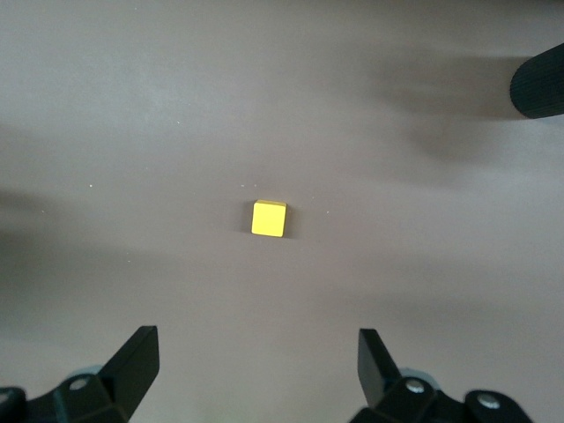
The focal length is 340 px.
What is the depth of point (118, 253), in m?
0.611
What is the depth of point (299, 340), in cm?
62.3
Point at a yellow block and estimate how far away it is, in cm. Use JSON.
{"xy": [269, 213], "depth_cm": 53.9}
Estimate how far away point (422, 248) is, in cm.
58.8
